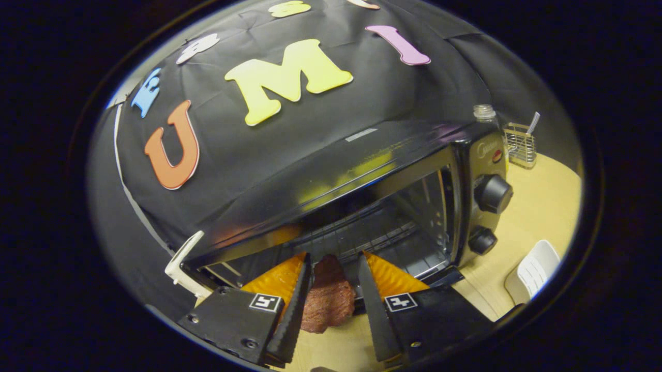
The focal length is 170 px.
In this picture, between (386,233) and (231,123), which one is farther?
(231,123)

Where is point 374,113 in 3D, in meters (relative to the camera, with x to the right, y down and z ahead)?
(0.126, -0.259, 0.437)

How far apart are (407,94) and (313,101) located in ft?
1.015

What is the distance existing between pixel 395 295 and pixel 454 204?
3.49 inches

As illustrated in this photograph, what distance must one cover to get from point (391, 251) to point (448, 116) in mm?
592

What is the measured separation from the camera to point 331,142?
0.458 m

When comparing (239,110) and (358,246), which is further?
(239,110)

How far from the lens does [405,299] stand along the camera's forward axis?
6.1cm

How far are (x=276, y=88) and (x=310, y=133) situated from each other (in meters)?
0.201

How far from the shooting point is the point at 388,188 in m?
0.088

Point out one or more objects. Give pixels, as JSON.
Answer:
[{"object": "open electric oven", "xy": [362, 206]}, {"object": "wire basket", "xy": [520, 144]}, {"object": "white dish", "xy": [535, 268]}, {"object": "bottle", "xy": [483, 112]}]

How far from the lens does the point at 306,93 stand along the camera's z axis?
40.7cm

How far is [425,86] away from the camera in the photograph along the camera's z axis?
410mm

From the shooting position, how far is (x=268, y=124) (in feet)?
1.396

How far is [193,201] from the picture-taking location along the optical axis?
1.500 ft

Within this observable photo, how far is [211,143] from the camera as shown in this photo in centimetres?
40.9

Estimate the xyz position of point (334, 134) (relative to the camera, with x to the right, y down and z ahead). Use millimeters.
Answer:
(7, -180, 451)

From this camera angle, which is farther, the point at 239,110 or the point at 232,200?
the point at 232,200
